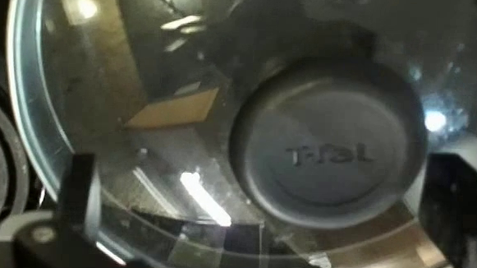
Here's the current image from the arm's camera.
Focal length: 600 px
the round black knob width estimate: 51 mm.
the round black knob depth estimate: 164 mm.
